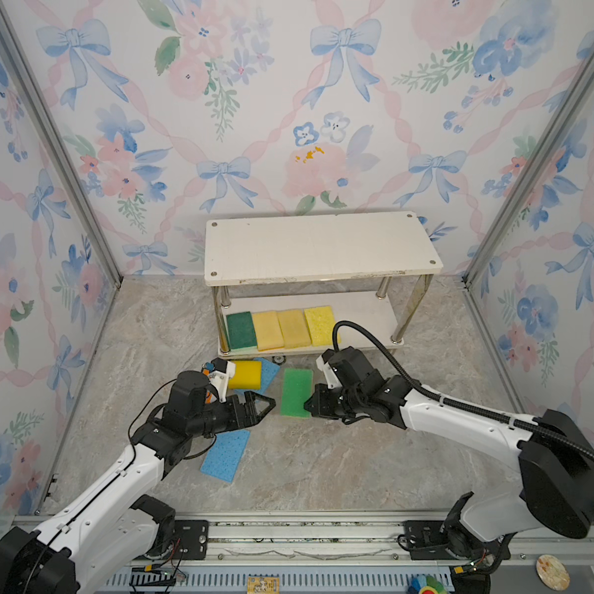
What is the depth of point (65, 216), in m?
0.985
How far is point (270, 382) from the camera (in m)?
0.979
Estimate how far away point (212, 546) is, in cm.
76.1
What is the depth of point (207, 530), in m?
0.763
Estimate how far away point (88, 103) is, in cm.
85.2
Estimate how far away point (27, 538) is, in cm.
42.0
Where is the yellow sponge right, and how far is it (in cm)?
(270, 335), 98.4 cm
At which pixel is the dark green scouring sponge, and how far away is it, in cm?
(240, 326), 99.9 cm
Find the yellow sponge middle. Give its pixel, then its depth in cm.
(295, 333), 99.0 cm
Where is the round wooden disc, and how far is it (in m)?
(552, 572), 0.718 m
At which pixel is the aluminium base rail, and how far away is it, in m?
(271, 555), 0.743 m
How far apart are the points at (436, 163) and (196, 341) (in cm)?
81.1
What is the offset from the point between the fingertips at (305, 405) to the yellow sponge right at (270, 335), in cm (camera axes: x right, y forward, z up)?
-8.3, 13.5, 15.5
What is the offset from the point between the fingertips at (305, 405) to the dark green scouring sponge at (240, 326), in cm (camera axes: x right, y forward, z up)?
-16.3, 15.0, 17.7
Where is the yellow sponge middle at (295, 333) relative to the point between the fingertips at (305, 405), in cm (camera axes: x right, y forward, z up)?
-1.5, 14.0, 15.8
